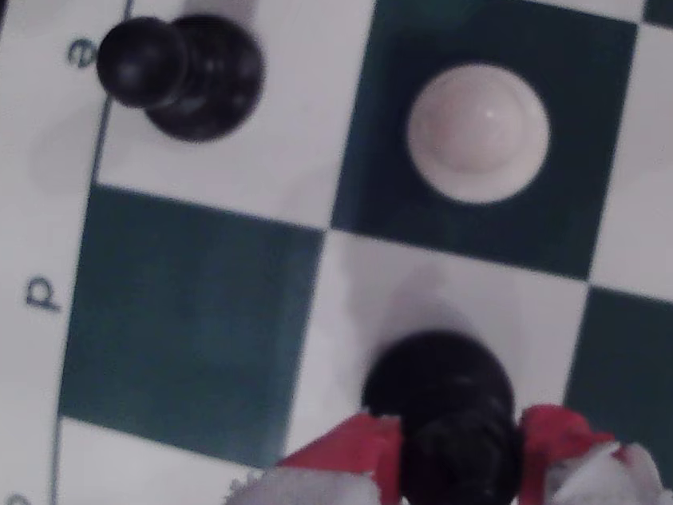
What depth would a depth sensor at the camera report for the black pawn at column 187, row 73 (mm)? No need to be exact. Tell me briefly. I'd say 115 millimetres.
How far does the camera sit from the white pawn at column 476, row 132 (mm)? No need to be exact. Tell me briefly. 128 millimetres, roughly.
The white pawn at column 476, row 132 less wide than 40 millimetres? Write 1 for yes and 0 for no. 1
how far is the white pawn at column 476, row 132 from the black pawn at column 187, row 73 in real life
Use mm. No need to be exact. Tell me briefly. My estimate is 38 millimetres.
